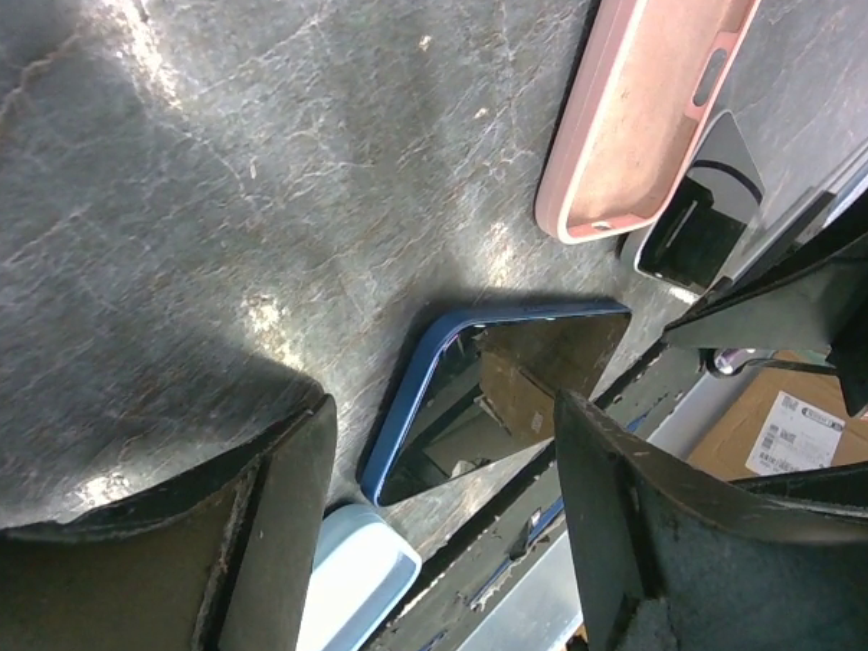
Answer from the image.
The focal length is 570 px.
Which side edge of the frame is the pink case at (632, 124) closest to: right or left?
right
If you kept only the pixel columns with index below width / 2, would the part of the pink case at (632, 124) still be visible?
no
